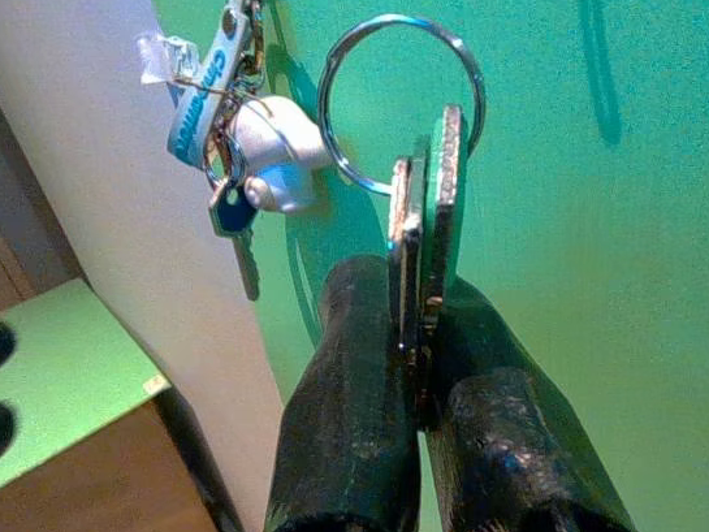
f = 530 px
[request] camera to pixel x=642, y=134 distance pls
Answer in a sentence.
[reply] The camera is separated from pixel x=642, y=134 by 4.1in.
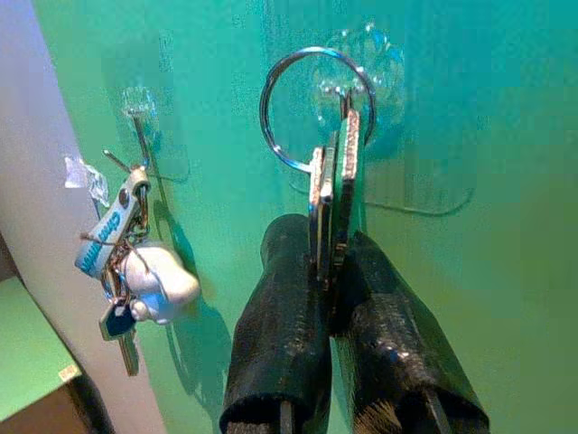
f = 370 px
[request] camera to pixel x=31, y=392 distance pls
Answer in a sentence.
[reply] The camera is separated from pixel x=31, y=392 by 23.1in.
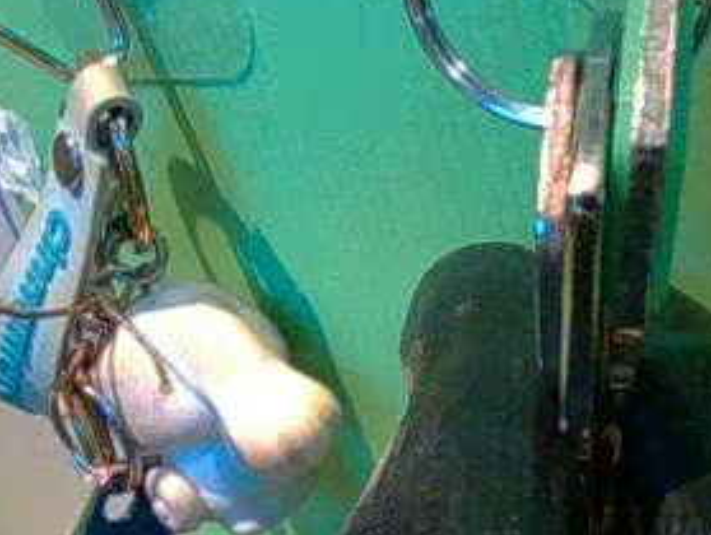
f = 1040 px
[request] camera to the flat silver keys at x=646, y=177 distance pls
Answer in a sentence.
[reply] The camera is separated from the flat silver keys at x=646, y=177 by 2.5in.
